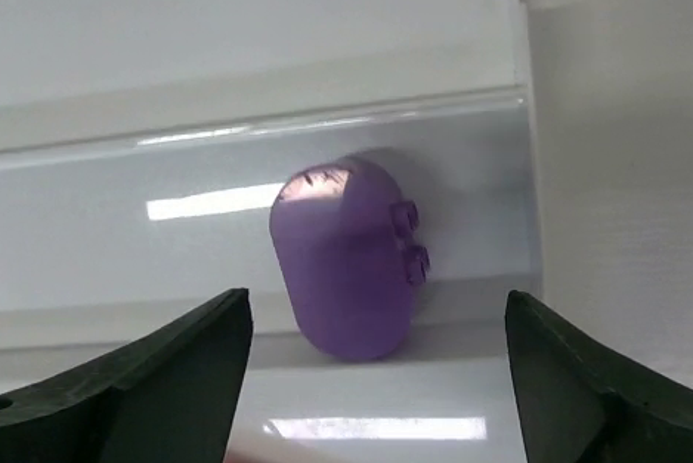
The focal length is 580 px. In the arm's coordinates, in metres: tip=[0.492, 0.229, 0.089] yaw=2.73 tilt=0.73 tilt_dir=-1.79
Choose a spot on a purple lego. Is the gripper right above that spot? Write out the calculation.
Purple lego: at (353, 265)
Where the gripper would land: (395, 279)
Error right in the picture ≈ -0.012 m
Error up in the picture ≈ 0.003 m
Picture right, in the arm's axes = (cos(yaw), sin(yaw)) = (cos(2.73), sin(2.73)) = (-0.916, 0.400)
Picture up, in the arm's axes = (-sin(yaw), cos(yaw)) = (-0.400, -0.916)
Move = error right * picture right + error up * picture up = -0.012 * (-0.916, 0.400) + 0.003 * (-0.400, -0.916) = (0.010, -0.008) m
Target = tip + move = (0.492, 0.229) + (0.010, -0.008) = (0.502, 0.221) m
Distance to move = sqrt(0.010^2 + (-0.008)^2) = 0.013 m
Lined up (within 0.02 m)? 0.013 < 0.02, so yes
